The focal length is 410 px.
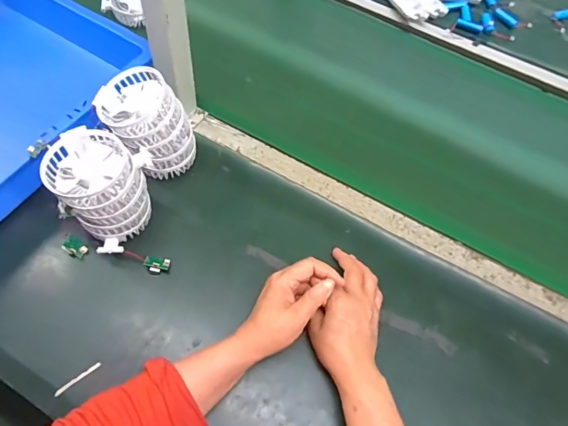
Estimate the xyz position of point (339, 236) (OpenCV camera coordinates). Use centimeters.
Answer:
(7.4, 3.2, 56.2)

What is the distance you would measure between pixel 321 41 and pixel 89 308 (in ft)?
1.94

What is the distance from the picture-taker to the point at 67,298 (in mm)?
488

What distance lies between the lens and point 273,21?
72.8 cm

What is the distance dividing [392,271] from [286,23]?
1.579 ft

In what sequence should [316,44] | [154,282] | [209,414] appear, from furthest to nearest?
1. [316,44]
2. [154,282]
3. [209,414]

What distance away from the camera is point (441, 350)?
19.64 inches

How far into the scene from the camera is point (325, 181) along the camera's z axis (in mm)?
604

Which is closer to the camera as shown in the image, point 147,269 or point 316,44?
point 147,269

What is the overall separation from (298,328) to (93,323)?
0.799ft

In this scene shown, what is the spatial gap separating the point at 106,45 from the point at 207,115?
303 millimetres

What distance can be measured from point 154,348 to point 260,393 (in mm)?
132

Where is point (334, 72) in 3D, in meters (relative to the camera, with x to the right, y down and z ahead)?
(0.091, -0.254, 0.751)

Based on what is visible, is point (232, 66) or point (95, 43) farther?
point (95, 43)

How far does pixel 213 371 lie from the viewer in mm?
423

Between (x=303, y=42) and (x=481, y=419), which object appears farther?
(x=303, y=42)

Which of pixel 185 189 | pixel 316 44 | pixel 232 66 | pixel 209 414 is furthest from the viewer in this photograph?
pixel 316 44

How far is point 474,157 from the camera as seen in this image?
79.3 centimetres

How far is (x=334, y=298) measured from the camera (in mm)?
467

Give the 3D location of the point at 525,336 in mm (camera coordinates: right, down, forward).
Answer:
(291, 149, 515)

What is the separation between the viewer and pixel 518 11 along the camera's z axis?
83.4cm

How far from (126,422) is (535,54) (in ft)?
2.93

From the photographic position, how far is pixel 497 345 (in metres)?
0.51
